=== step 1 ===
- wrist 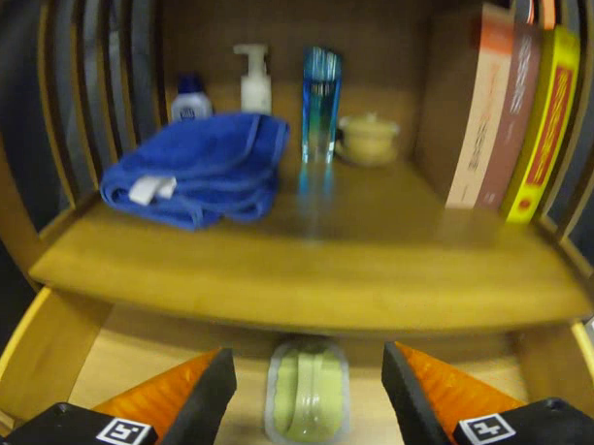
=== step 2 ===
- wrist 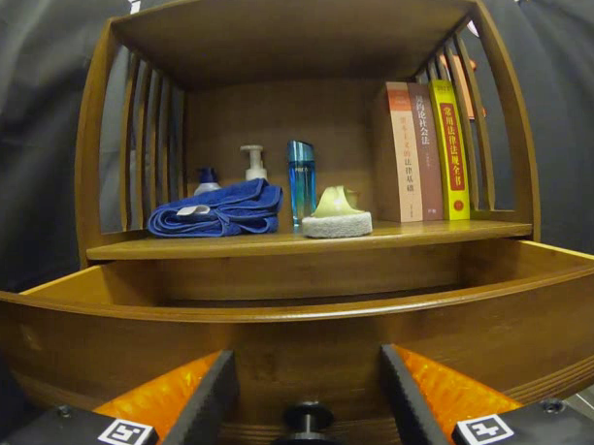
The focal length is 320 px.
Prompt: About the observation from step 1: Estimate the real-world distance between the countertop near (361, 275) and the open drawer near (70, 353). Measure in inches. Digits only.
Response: 13.3

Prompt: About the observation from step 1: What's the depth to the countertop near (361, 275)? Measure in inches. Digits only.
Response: 10.2

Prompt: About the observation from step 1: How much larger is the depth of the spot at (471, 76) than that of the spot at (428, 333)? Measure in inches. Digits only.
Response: 2.8

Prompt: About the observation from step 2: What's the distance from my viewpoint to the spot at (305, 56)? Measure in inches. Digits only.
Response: 23.0

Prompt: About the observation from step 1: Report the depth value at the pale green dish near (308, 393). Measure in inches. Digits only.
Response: 9.8

